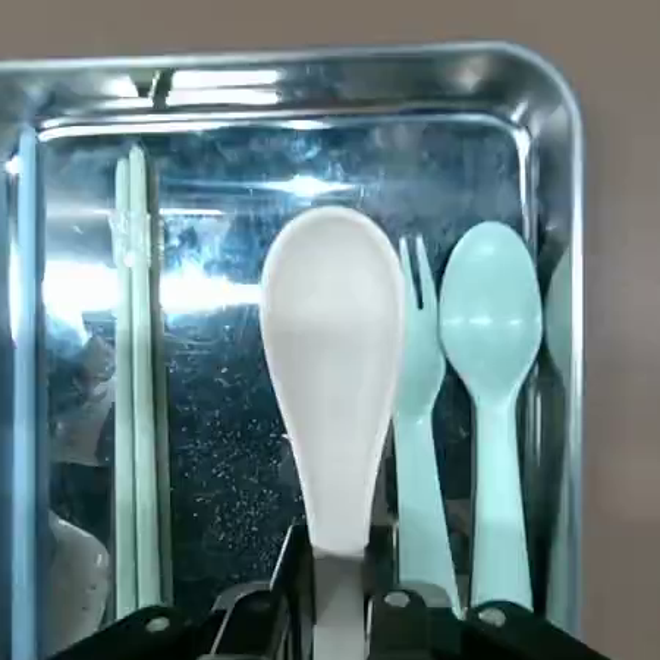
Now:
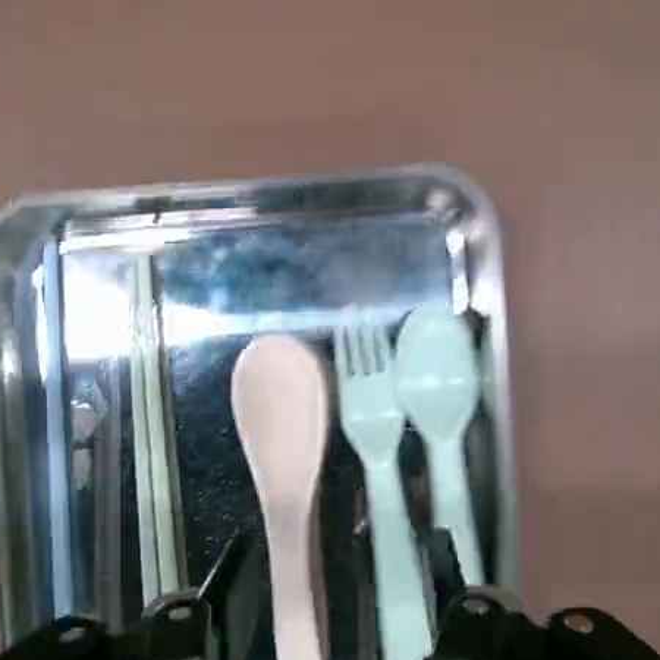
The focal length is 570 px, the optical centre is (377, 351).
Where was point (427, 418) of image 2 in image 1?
[476, 372]
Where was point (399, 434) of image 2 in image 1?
[438, 392]
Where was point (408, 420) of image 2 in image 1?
[452, 373]
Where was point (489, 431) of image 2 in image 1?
[553, 398]
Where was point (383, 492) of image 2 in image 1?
[414, 461]
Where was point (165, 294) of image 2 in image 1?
[161, 202]
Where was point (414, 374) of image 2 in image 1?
[463, 312]
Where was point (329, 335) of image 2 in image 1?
hidden
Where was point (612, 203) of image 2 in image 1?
out of view
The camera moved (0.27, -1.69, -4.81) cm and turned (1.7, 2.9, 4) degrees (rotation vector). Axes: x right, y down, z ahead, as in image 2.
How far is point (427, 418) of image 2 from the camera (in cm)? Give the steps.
Same point in image 1: (476, 372)
Lens distortion: small
Corrected for the turn = (476, 372) rotated by (-1.7, -2.9, -4) degrees = (448, 383)
Disparity in y = 383 − 418 = -35 px
Pixels from centre = 383 − 351 = 32 px
Depth = (focal length × move down − pixels from centre × move ahead) ÷ disparity = (570 × (-1.69) − 32 × (-4.81)) ÷ (-35) = (-963.3 − (-153.92)) ÷ (-35) = -809.38 ÷ (-35) = 23.1 cm
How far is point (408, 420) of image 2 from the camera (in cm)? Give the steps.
Same point in image 1: (452, 373)
Lens distortion: small
Corrected for the turn = (452, 373) rotated by (-1.7, -2.9, -4) degrees = (425, 386)
Disparity in y = 386 − 420 = -34 px
Pixels from centre = 386 − 351 = 35 px
Depth = (focal length × move down − pixels from centre × move ahead) ÷ disparity = (570 × (-1.69) − 35 × (-4.81)) ÷ (-34) = (-963.3 − (-168.35)) ÷ (-34) = -794.95 ÷ (-34) = 23.4 cm
